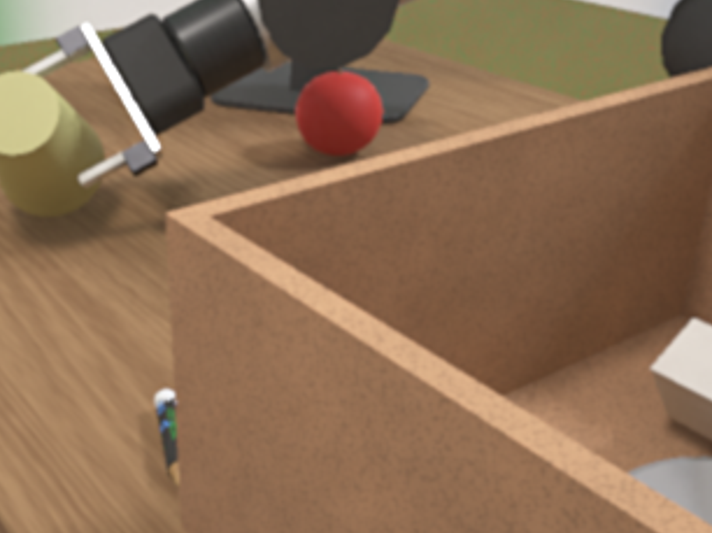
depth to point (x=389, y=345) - 32.1 cm
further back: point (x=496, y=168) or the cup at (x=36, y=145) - the cup at (x=36, y=145)
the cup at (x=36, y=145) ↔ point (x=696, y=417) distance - 46.5 cm
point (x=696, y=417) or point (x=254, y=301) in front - point (x=254, y=301)
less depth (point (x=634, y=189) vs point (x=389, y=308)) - point (x=389, y=308)
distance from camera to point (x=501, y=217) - 53.4 cm
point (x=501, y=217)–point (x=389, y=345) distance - 22.8 cm
